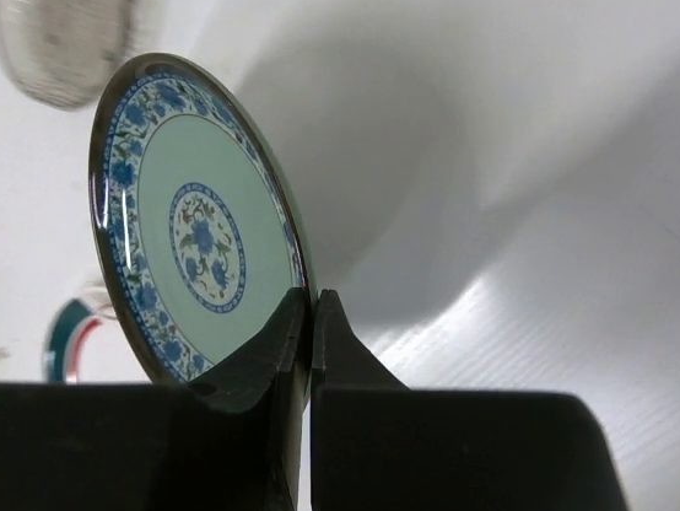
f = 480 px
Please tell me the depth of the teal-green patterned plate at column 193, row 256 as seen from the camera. 16.6 centimetres.
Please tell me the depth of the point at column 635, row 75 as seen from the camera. 16.6 centimetres.
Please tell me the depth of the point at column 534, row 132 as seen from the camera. 18.5 centimetres.
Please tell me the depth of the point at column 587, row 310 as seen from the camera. 18.7 centimetres.
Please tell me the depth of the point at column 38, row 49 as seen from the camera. 33.0 centimetres.
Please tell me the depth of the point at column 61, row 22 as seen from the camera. 31.3 centimetres.
